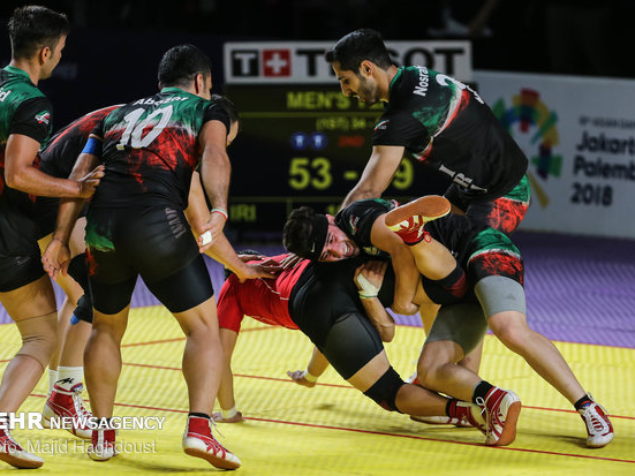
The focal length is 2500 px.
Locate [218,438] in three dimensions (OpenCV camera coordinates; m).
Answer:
(-0.43, 0.87, 10.85)

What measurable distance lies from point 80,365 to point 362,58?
2004mm

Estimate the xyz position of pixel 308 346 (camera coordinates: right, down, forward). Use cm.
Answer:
(-6, 67, 1539)

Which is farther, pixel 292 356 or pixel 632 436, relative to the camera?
pixel 292 356

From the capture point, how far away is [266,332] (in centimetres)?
1626

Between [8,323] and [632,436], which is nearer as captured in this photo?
[632,436]

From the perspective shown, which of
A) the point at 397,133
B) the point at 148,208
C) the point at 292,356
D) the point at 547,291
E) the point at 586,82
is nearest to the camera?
the point at 148,208

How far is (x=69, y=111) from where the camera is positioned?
2555cm

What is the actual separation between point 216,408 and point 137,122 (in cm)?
263

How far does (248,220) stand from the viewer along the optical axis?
76.3 feet

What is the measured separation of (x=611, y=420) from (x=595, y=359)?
309cm

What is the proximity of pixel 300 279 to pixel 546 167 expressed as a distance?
14.9 m

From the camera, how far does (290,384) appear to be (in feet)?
43.3

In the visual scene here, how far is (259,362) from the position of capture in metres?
14.3

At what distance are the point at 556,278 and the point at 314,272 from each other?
10.4 m

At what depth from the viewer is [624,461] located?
998 cm

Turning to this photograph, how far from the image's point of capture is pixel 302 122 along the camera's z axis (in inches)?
894

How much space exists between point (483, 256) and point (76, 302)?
2065mm

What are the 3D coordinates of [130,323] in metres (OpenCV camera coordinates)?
(-1.26, 0.58, 16.85)

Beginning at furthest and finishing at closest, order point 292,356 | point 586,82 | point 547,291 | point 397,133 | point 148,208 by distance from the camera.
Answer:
1. point 586,82
2. point 547,291
3. point 292,356
4. point 397,133
5. point 148,208

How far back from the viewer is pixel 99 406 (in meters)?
9.86

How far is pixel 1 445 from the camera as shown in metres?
9.41

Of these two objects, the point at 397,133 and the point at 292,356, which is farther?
the point at 292,356
